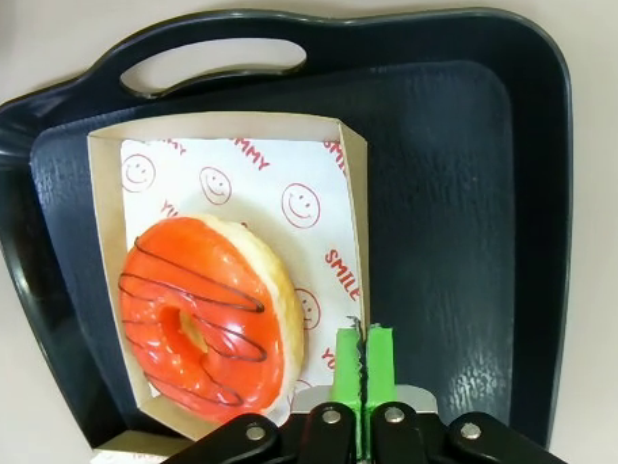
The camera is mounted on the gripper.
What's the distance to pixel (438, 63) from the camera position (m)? Approximately 0.191 meters.
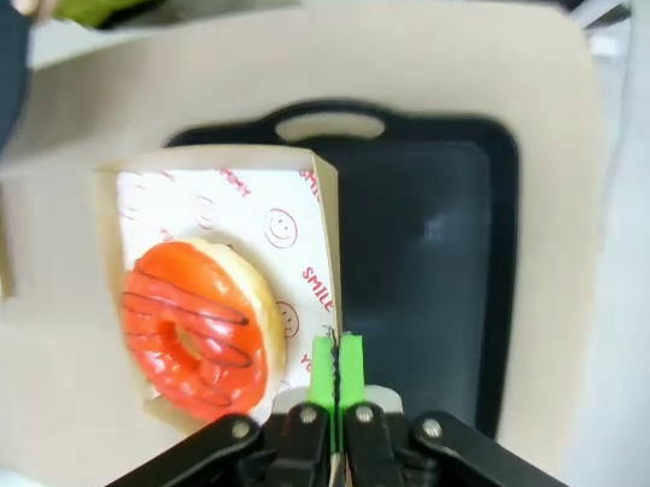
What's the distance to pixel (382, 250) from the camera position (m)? Approximately 0.351 meters.
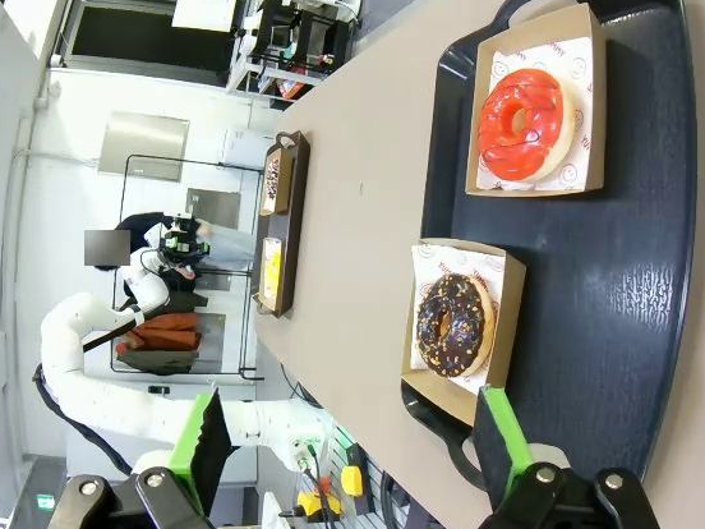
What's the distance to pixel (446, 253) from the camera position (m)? Approximately 0.422 meters.
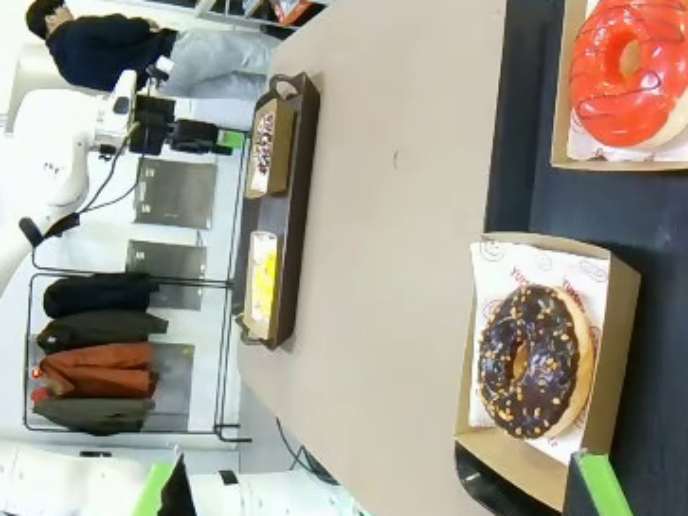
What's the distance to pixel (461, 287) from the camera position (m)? Approximately 0.545 meters.
